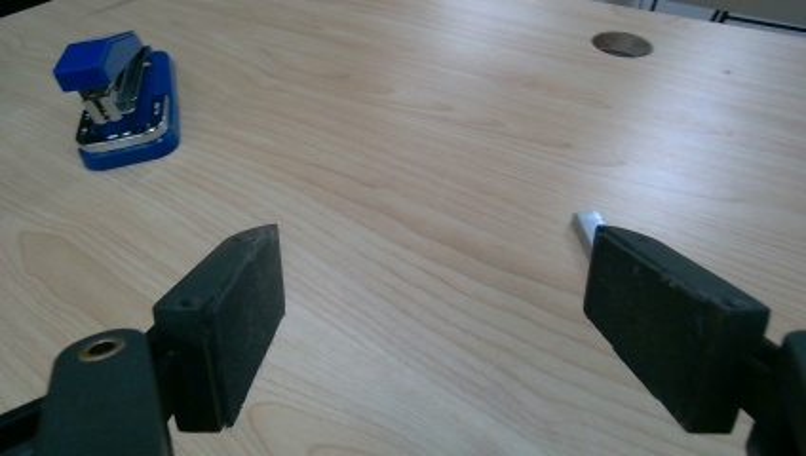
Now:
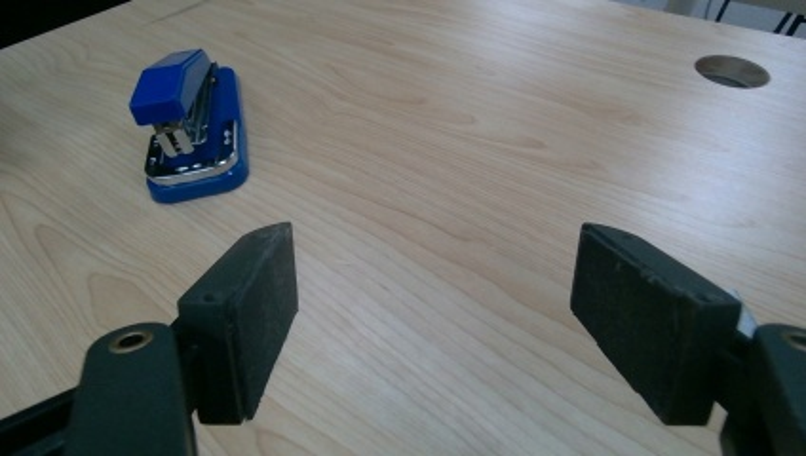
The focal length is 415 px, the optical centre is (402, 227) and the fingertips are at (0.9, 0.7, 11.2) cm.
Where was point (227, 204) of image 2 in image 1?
[158, 168]
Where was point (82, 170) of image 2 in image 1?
[15, 145]
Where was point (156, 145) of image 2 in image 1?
[87, 118]
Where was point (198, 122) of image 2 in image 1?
[128, 95]
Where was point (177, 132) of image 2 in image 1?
[104, 99]
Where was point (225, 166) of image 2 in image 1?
[154, 133]
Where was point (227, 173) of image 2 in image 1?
[156, 141]
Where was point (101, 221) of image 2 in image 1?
[33, 188]
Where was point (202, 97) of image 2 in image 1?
[133, 74]
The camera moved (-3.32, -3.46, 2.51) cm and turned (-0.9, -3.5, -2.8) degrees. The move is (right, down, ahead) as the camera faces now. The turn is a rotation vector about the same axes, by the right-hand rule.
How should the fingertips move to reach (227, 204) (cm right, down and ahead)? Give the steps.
Same point in image 1: (158, 168)
Lens distortion: small
Without the rotation = (158, 168) rotated by (0.9, 3.5, 2.8) degrees = (194, 152)
Parallax in y = 152 - 204 = -52 px
Pixels from centre = 152 - 227 = -75 px
Depth = (focal length * move down - pixels from centre * move ahead) / parallax = (415 * (-3.46) - (-75) * 2.51) / (-52) = (-1435.9 - (-188.25)) / (-52) = -1247.65 / (-52) = 24.0 cm
Right of the camera = (x - centre x) * depth / focal length = (227 - 402) * 24.0 / 415 = -10.1 cm
Down from the camera = (y - centre y) * depth / focal length = (204 - 227) * 24.0 / 415 = -1.3 cm
From the fingertips = (right, down, depth) - fingertips = (-10.1, -1.3, 24.0) - (0.9, 0.7, 11.2) = (-11.0, -2.0, 12.8) cm
Would closing now pinch that exact spot? no
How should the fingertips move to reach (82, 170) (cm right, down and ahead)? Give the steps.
Same point in image 1: (15, 145)
Lens distortion: small
Without the rotation = (15, 145) rotated by (0.9, 3.5, 2.8) degrees = (63, 125)
Parallax in y = 125 - 170 = -45 px
Pixels from centre = 125 - 227 = -102 px
Depth = (focal length * move down - pixels from centre * move ahead) / parallax = (415 * (-3.46) - (-102) * 2.51) / (-45) = (-1435.9 - (-256.02)) / (-45) = -1179.88 / (-45) = 26.2 cm
Right of the camera ≈ -20.4 cm
Down from the camera ≈ -3.7 cm
From the fingertips = (right, down, depth) - fingertips = (-20.4, -3.7, 26.2) - (0.9, 0.7, 11.2) = (-21.3, -4.4, 15.0) cm
Would closing now pinch that exact spot? no
